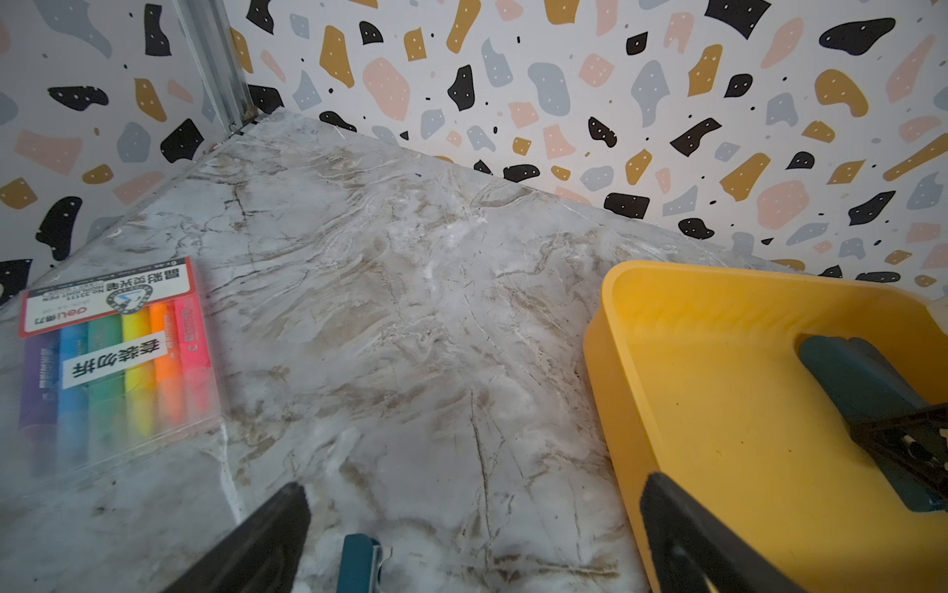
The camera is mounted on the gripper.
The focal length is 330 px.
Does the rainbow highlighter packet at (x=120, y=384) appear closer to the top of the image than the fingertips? Yes.
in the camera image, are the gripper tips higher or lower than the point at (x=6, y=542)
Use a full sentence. The gripper tips are higher in the camera image.
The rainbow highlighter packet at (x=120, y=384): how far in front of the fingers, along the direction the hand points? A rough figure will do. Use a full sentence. Depth-wise, along the approach, the rainbow highlighter packet at (x=120, y=384) lies in front of the fingers by 4 in.
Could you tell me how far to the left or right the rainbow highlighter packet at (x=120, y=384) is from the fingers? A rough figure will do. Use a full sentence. Centering the tool tip on the rainbow highlighter packet at (x=120, y=384) calls for a sideways translation of 8 in to the left.
